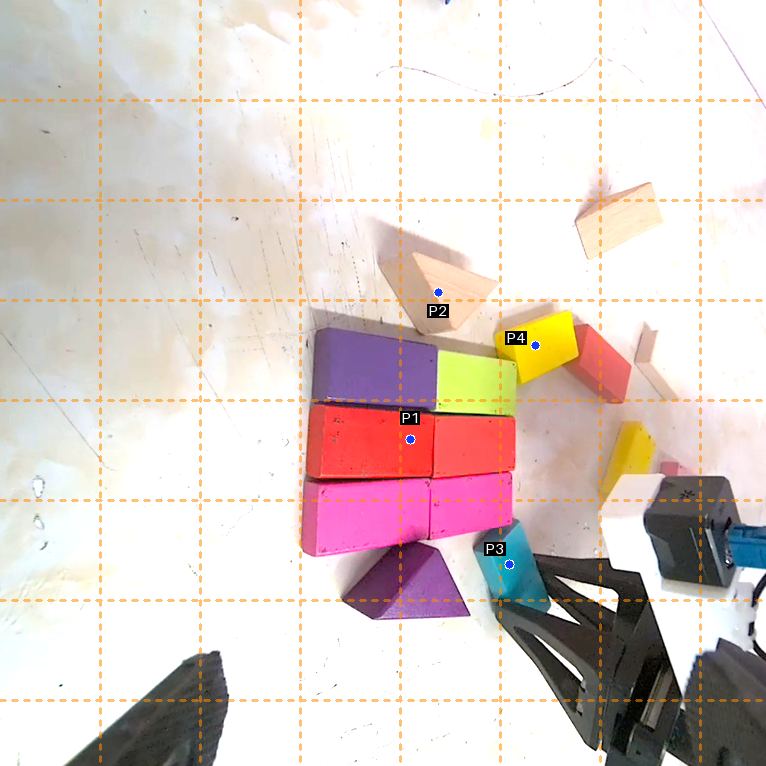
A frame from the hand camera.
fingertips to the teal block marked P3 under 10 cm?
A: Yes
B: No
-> B: No
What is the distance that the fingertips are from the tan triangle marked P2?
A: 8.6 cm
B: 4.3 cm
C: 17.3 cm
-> C: 17.3 cm
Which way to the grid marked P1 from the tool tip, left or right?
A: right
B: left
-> B: left
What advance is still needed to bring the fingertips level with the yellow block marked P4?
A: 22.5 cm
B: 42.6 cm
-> A: 22.5 cm
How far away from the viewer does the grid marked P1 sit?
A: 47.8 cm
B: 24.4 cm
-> B: 24.4 cm
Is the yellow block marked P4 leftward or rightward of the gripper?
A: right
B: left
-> A: right
